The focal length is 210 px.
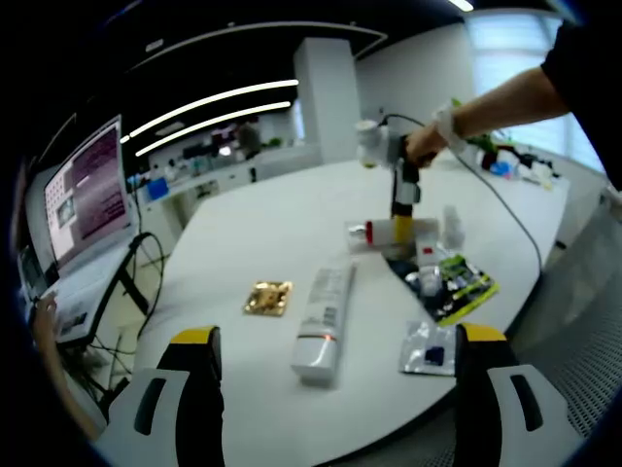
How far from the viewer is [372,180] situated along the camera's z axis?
0.745m

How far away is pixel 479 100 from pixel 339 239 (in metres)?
0.353

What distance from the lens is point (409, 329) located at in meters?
0.202

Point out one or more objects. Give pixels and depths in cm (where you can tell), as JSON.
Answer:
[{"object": "green-and-black pack", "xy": [457, 282], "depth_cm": 24.2}, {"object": "small clear packet", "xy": [428, 347]}, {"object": "gold sachet", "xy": [267, 297], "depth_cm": 27.9}, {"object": "white pump bottle", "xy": [381, 232], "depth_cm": 32.5}, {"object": "white worktop", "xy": [272, 233], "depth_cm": 45.9}, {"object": "clear bottle", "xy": [451, 227]}]

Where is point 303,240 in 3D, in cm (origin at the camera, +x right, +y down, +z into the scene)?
(-5.4, 0.1, 41.0)

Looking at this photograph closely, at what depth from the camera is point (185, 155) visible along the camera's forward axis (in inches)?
150.11

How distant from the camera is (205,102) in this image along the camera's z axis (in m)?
3.282

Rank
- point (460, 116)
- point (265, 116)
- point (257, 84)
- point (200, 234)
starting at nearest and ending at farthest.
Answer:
1. point (460, 116)
2. point (200, 234)
3. point (257, 84)
4. point (265, 116)

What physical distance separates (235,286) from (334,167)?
35.83 inches

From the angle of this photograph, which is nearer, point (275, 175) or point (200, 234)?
point (200, 234)

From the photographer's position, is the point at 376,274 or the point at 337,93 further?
the point at 337,93

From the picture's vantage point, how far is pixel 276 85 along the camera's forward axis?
3.613m

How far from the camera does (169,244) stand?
6.497 ft

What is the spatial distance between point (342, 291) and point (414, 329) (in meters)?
0.097

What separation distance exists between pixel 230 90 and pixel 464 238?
4.995m

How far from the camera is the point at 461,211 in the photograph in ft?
1.410

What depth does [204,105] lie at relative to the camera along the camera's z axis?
3486 mm

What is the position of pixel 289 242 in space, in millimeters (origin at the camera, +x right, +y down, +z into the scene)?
(-84, 5, 409)
